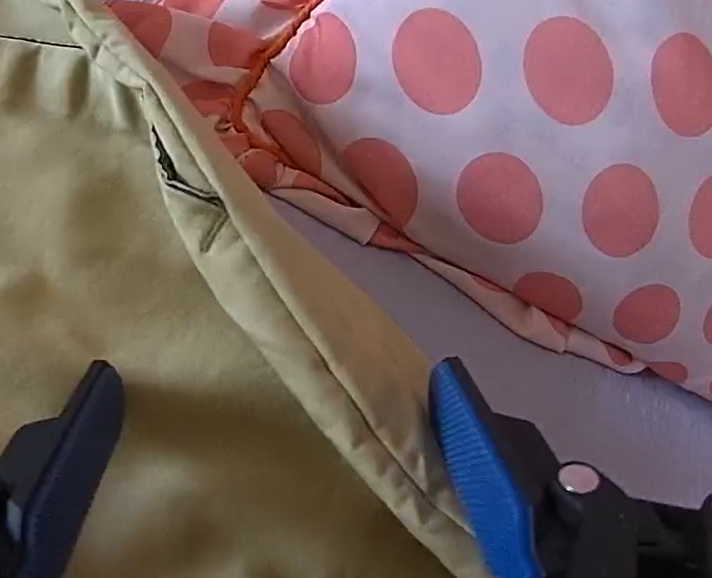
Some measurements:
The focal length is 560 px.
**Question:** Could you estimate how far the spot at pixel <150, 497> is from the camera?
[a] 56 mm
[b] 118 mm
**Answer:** b

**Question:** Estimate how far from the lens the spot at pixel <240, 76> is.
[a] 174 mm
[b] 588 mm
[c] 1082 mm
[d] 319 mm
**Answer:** a

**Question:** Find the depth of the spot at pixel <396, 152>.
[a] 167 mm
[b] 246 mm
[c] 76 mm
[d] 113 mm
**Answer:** a

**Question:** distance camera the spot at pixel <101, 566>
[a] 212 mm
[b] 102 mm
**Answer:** b

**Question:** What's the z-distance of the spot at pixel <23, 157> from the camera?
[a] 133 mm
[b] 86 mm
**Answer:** a

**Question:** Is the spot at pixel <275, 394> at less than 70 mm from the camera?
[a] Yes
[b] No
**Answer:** b

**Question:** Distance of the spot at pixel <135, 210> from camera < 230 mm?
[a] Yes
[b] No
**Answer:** a

